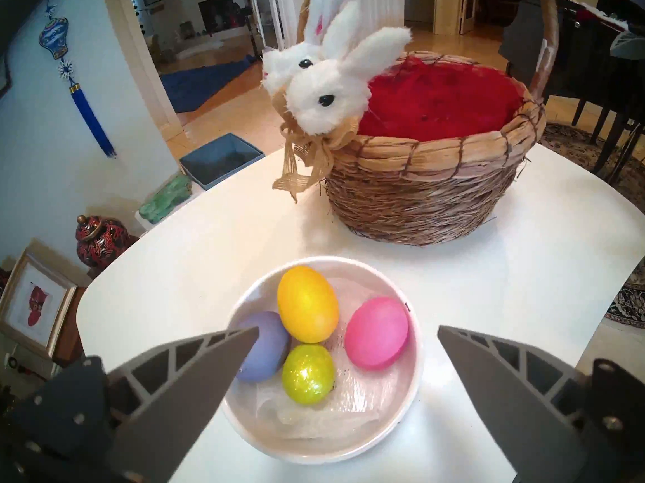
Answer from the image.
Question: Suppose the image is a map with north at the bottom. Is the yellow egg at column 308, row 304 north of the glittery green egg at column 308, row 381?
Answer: No.

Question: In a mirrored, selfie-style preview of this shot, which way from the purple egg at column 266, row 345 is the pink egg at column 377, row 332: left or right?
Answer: Left.

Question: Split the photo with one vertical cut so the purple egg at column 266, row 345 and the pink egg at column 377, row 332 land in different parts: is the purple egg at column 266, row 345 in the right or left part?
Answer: Left.

